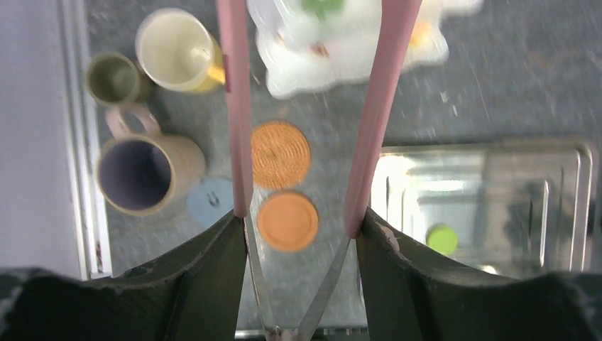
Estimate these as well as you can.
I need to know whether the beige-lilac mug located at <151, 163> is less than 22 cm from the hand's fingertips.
no
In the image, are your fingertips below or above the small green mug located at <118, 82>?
below
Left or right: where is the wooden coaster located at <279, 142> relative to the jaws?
left
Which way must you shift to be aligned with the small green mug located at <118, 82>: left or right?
left
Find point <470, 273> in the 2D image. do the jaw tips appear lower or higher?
higher
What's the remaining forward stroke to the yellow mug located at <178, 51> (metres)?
0.278 m
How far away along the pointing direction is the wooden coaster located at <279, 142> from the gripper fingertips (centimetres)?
22.9 cm
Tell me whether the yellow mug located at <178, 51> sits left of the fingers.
yes
